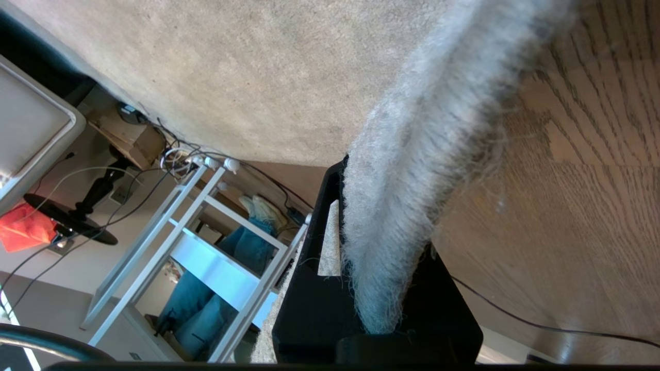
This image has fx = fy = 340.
[request] How far away from the viewer does the point at (640,157) sit? [millimetres] Just the number.
[reply] 279
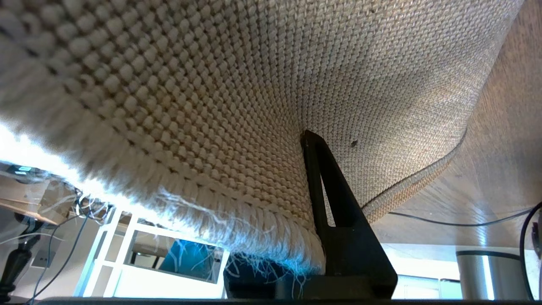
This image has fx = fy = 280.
[request] How far away from the viewer does the point at (193,288) sit? [millimetres] Just the number.
[reply] 1050
